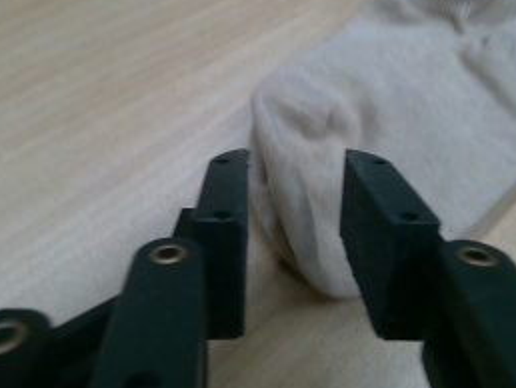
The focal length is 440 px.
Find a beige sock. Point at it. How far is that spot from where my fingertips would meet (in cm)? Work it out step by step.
Where the fingertips would meet: at (291, 191), depth ≈ 11.4 cm
Beige sock: at (449, 87), depth ≈ 16.1 cm
Ahead = object depth − fingertip depth = 16.1 − 11.4 = 4.7 cm
Right of the fingertips ≈ 6.3 cm
Down from the fingertips ≈ -3.5 cm
Straight-line distance = √(ahead² + right² + down²) = √(4.7² + 6.3² + (-3.5)²) = 8.6 cm
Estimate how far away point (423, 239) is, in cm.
7.2
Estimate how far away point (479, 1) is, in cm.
18.1
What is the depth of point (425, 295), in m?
0.07
